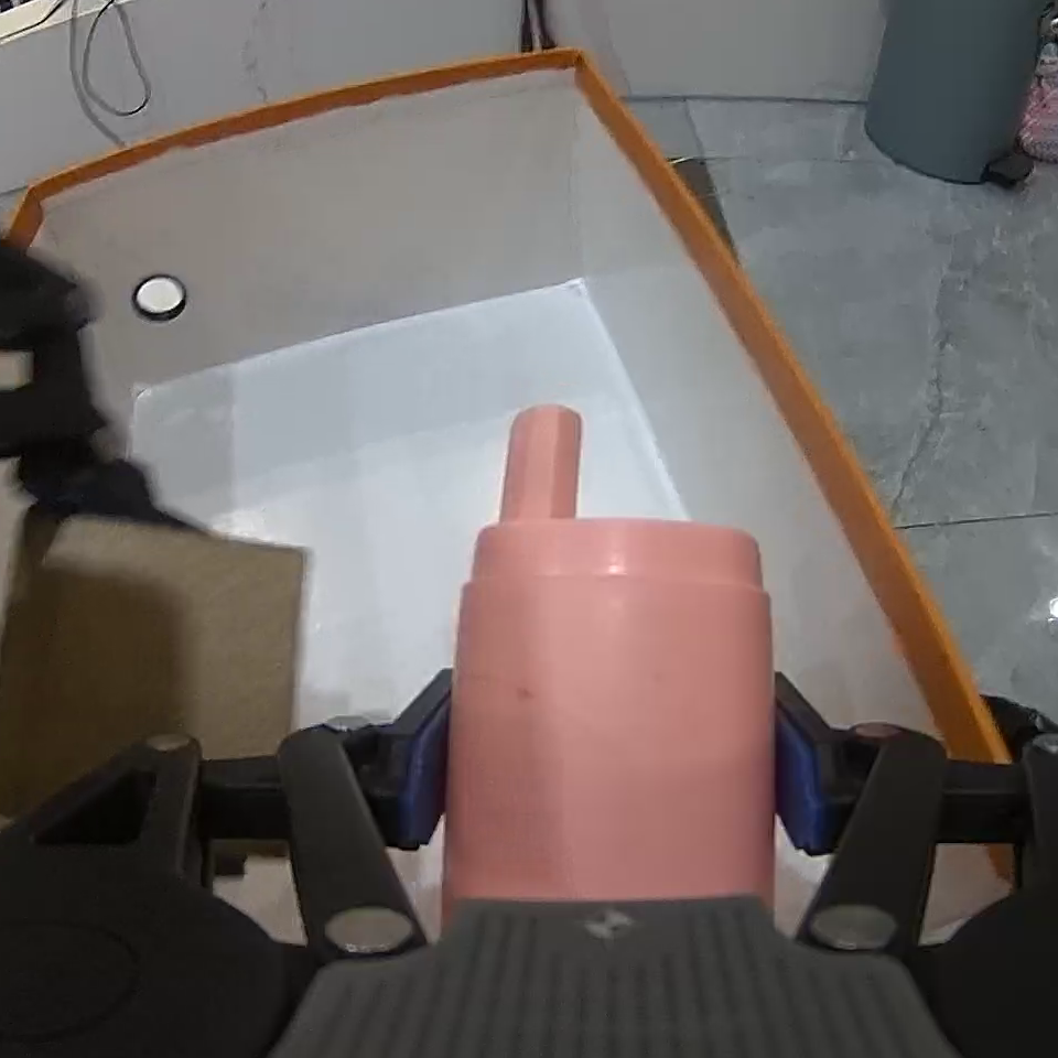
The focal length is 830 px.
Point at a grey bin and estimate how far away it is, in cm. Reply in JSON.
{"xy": [958, 40], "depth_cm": 95.4}
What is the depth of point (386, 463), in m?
0.297
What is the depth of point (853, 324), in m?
0.937
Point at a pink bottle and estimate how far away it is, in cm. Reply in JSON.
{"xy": [611, 701], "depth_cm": 10.1}
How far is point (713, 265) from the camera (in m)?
0.204
